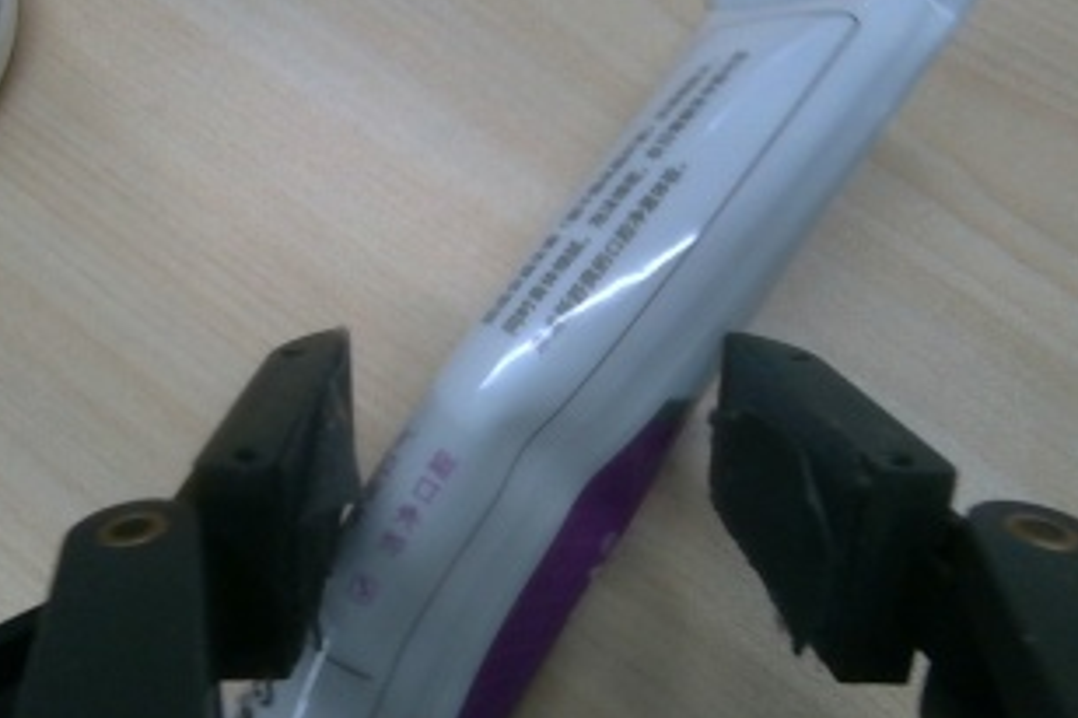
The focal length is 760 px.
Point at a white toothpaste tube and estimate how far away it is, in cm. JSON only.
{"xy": [509, 485], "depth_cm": 9.7}
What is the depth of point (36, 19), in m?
0.15
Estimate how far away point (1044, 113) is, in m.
0.14
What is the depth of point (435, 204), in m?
0.14
